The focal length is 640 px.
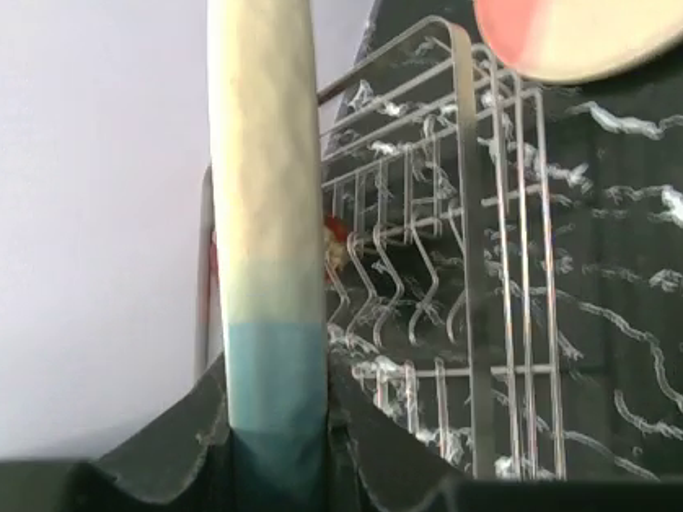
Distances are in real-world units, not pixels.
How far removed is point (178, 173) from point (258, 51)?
1.605 ft

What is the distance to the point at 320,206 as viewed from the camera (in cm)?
9.4

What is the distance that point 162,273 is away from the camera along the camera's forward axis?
0.58 meters

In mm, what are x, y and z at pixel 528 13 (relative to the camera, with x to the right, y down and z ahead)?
(124, -161, 436)

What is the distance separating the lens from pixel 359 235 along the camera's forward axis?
566 mm

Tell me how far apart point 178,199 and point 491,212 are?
27.7 centimetres

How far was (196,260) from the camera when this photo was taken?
23.47 inches

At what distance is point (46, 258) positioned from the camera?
52.1 centimetres

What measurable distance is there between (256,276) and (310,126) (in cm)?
2.3

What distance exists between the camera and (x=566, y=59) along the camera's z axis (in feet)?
1.33

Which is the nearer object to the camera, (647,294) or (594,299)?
(647,294)

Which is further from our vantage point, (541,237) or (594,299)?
(541,237)

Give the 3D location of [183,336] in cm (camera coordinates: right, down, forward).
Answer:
(-15.7, 8.0, 61.7)

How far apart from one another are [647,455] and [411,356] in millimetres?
189

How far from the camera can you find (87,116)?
500mm

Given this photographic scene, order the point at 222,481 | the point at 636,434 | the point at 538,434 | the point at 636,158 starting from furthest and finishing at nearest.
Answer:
the point at 538,434
the point at 636,158
the point at 636,434
the point at 222,481

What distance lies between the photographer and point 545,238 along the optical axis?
412mm

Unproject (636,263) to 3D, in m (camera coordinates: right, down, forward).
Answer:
(0.163, 0.004, 0.362)

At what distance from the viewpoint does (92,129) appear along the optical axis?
0.51m

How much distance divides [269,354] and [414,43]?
0.49 meters

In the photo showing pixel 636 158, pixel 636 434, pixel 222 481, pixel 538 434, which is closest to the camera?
pixel 222 481

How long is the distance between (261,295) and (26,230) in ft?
1.59

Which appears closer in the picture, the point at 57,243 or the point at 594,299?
the point at 594,299
